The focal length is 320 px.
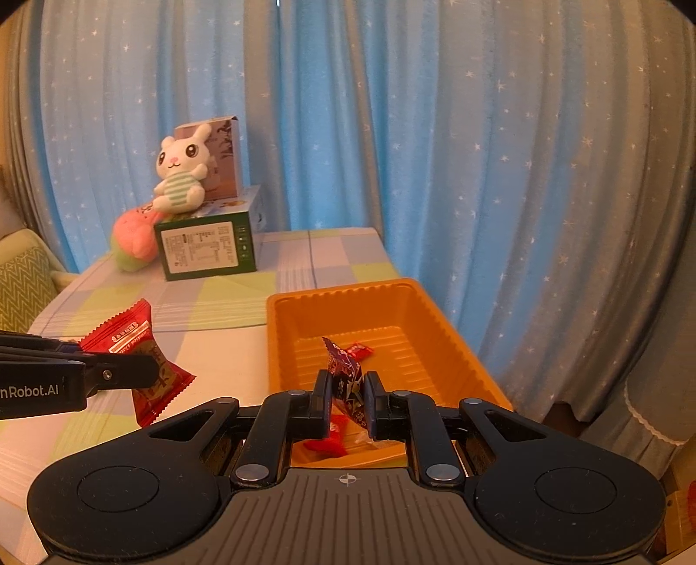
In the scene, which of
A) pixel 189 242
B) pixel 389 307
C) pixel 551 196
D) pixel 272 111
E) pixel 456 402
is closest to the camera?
pixel 456 402

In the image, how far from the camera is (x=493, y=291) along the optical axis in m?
0.97

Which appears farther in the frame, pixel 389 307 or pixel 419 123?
pixel 419 123

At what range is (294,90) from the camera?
2.318 feet

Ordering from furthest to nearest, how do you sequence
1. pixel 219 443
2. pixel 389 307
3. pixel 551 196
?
pixel 551 196 → pixel 389 307 → pixel 219 443

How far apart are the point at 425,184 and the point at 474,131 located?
0.21 meters

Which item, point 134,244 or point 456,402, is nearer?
point 456,402

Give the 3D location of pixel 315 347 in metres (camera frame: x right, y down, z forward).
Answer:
(-0.044, 0.064, 0.449)

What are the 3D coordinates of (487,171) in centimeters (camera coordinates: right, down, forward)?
(36.8, -34.0, 75.2)

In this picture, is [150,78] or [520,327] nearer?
[150,78]

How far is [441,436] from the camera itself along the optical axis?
0.07 meters

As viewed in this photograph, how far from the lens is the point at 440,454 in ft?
0.21

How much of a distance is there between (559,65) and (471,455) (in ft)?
3.06

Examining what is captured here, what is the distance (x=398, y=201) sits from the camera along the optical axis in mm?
859

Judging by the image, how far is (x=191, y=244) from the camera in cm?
58.6

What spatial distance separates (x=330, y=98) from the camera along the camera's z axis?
0.76m

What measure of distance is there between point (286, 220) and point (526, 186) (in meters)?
0.68

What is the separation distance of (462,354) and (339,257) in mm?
411

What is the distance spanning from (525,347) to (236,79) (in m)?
1.28

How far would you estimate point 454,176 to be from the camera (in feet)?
2.55

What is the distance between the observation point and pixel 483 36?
1.794 feet

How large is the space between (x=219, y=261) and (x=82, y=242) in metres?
1.09

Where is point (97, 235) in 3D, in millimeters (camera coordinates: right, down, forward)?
(-1075, -284, 1088)
